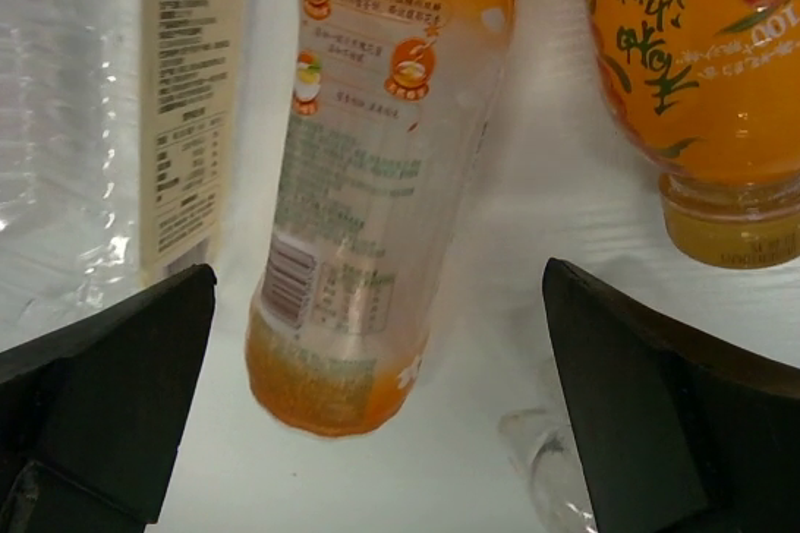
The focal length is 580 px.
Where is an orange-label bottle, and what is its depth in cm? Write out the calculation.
Location: (381, 138)
Opposite edges: (286, 136), (469, 167)
Span in pixels = √((469 − 286)² + (167 − 136)²) = 186 px
True span ≈ 5.3 cm
Distance = focal length × true span ÷ span in pixels = 580 × 5.3 ÷ 186 = 16.5 cm
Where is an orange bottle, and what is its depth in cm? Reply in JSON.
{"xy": [718, 21], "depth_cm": 11.1}
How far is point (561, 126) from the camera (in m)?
0.20
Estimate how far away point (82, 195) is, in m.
0.18
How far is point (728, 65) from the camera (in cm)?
11.5
